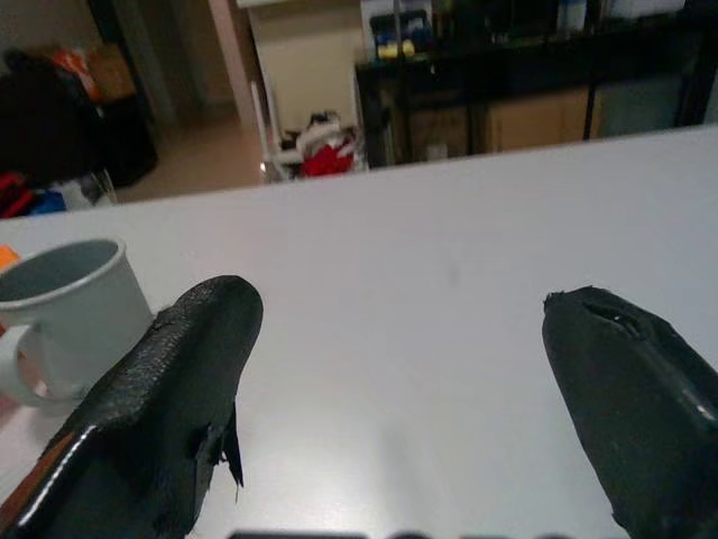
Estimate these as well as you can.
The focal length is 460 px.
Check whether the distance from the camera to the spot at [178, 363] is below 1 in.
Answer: nope
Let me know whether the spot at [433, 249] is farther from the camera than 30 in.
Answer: nope
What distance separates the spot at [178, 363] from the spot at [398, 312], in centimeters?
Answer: 26.3
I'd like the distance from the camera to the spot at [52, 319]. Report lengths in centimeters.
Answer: 25.1
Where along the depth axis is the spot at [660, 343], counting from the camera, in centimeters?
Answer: 6.9
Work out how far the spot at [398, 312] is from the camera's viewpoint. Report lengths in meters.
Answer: 0.323
